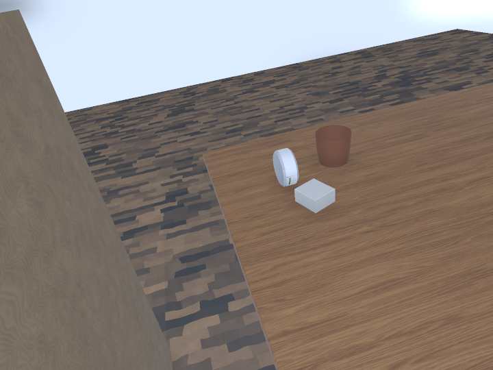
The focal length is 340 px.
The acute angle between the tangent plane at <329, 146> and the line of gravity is 2°.
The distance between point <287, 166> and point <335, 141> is 0.140 meters.
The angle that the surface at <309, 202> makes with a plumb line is 0°.
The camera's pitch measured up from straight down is 58°.
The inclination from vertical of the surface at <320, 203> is 0°.
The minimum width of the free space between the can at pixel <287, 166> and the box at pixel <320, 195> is 0.026 meters.
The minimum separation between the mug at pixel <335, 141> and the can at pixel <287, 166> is 0.083 meters.
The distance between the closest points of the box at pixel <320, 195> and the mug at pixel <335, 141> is 0.102 meters.
